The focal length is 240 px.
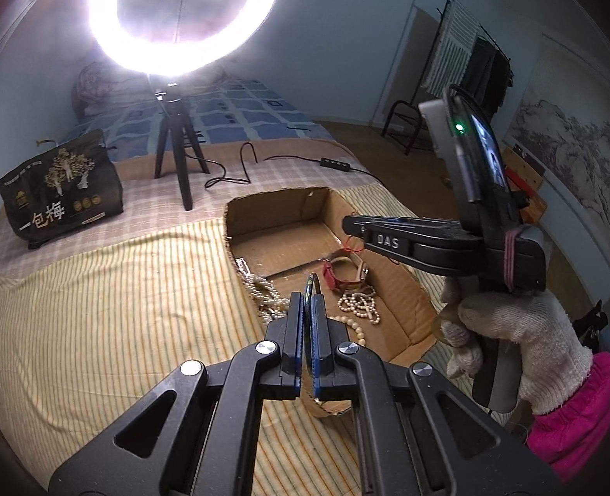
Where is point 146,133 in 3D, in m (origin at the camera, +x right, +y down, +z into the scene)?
(-0.468, -0.331, 0.531)

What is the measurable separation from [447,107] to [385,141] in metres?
1.962

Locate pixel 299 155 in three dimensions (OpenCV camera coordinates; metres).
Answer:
(-0.014, -0.219, 0.542)

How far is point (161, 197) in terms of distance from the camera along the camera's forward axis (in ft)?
1.176

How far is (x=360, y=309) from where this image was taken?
0.289 metres

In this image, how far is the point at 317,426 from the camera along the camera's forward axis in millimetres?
191

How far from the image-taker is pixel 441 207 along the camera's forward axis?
4.098 feet

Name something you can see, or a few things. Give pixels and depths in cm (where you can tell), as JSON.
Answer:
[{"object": "black tripod", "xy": [180, 157], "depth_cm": 32.1}, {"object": "yellow striped cloth", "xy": [110, 305], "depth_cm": 21.6}, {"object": "open cardboard box", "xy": [273, 196], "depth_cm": 31.8}, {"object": "black snack bag", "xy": [63, 188]}, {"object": "thin metal bangle", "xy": [315, 284]}]

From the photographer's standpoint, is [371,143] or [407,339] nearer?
[407,339]

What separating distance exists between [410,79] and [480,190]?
2.449m

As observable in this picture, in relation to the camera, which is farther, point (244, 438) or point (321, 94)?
point (321, 94)

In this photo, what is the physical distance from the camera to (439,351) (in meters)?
0.265

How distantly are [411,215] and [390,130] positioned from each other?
2.029 m

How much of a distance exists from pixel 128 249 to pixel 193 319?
15.1 cm

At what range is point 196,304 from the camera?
253 mm

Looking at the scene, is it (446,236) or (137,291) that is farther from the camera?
(137,291)

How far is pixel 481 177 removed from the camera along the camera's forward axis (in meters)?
0.094

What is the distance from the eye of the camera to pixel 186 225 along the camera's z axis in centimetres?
32.1
